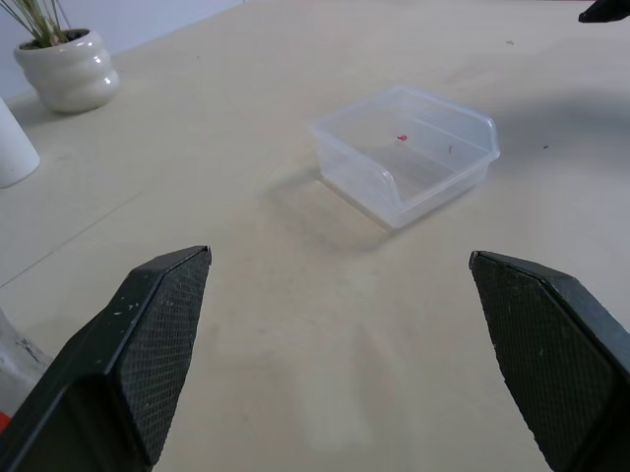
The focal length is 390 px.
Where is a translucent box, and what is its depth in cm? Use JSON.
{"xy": [406, 149], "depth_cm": 31.4}
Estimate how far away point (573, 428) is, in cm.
6.3
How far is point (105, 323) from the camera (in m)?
0.06
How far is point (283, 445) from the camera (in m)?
0.16
